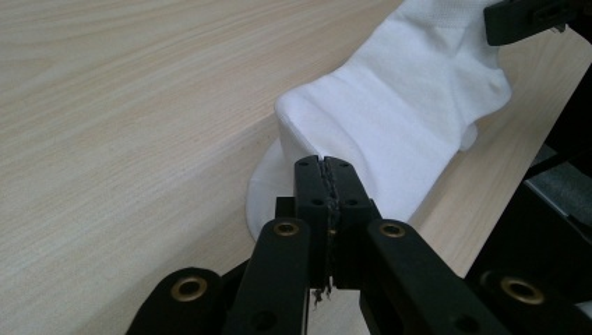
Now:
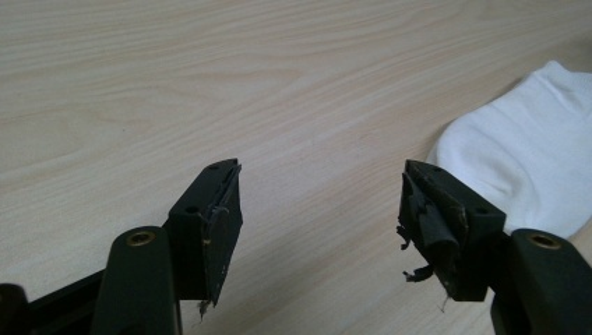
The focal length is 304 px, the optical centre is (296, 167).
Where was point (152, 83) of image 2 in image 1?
out of view
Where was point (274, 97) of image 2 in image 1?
[11, 93]
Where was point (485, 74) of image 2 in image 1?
[291, 42]
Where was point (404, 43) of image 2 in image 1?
[203, 16]
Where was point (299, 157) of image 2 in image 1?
[34, 161]
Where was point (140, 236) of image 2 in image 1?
on the gripper
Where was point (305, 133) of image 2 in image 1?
[48, 132]
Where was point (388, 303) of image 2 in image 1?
[119, 307]
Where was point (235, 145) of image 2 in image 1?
out of view
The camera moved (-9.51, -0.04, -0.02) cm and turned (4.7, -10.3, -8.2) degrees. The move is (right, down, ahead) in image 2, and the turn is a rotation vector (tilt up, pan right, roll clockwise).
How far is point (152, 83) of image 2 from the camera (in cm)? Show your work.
In image 1: out of view, so can't triangulate
Depth by eye ≈ 16.8 cm
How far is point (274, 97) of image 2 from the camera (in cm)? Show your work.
In image 1: (11, 93)
Lens distortion: small
Without the rotation = (11, 93) rotated by (-4.7, 10.3, 8.2) degrees = (113, 96)
Shift in x = 113 - 274 = -161 px
Pixels from centre = 113 - 296 = -183 px
Depth = (focal length × move right - pixels from centre × move ahead) / shift = (304 × (-9.51) - (-183) × (-0.02)) / (-161) = (-2891.04 - 3.66) / (-161) = -2894.7 / (-161) = 18.0 cm
